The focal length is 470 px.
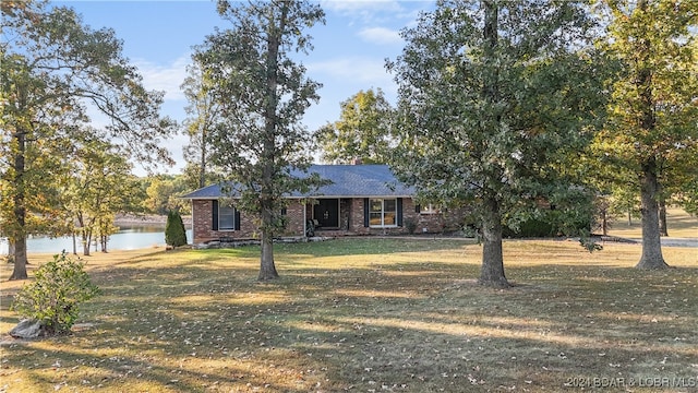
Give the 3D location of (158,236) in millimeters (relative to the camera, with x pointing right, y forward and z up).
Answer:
(-18599, 45750, -3890)

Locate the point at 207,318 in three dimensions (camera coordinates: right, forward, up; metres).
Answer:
(-2.47, 8.20, -2.13)

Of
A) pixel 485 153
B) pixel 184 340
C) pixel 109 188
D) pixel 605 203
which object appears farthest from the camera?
pixel 109 188

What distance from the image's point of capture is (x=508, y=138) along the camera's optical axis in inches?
320

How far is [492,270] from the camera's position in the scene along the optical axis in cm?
1018

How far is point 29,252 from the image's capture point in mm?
30562

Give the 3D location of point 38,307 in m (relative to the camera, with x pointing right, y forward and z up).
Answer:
(-4.77, 7.20, -1.70)

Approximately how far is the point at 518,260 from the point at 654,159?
5110mm

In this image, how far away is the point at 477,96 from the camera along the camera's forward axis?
9.16 meters

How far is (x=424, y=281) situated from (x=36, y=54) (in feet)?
45.4

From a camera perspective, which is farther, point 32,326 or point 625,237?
point 625,237

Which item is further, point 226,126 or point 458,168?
point 226,126

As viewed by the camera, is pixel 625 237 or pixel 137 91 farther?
pixel 625 237

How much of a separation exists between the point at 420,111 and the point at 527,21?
9.31 feet

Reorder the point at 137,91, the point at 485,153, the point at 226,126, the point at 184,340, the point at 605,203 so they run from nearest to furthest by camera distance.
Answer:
the point at 184,340 → the point at 485,153 → the point at 226,126 → the point at 137,91 → the point at 605,203

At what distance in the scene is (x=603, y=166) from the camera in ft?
41.5

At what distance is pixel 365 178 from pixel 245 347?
2106cm

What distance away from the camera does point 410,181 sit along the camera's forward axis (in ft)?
33.4

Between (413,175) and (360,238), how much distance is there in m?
13.9

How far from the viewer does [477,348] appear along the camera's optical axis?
598 centimetres

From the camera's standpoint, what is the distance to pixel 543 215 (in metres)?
8.80

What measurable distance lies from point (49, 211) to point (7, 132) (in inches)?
112

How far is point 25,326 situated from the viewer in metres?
7.38
